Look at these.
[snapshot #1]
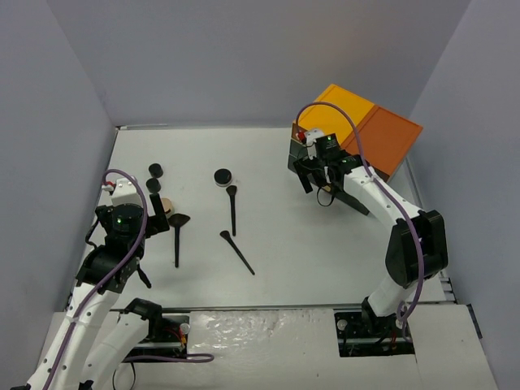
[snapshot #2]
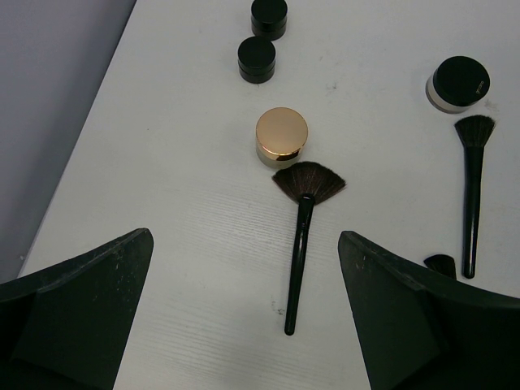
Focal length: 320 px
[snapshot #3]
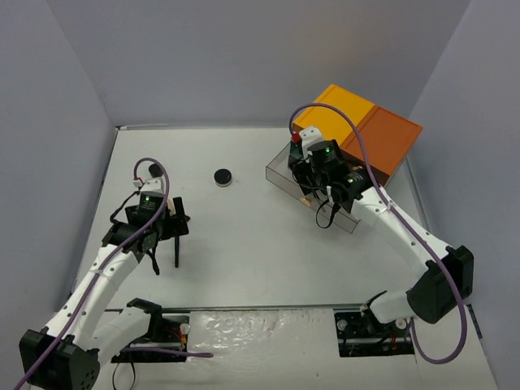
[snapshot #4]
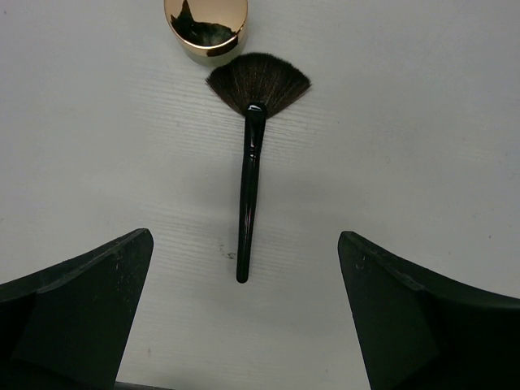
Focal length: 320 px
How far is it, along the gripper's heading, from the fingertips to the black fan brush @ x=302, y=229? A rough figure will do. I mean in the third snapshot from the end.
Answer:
About 113 mm.
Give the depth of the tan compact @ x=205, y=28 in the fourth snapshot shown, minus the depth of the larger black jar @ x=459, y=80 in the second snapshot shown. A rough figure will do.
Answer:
-157 mm.
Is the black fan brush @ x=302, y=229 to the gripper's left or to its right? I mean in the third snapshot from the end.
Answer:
Right.
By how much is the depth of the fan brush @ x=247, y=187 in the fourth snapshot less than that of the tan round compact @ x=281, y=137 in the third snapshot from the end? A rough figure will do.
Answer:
69 mm.
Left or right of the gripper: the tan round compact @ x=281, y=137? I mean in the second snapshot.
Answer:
Right.
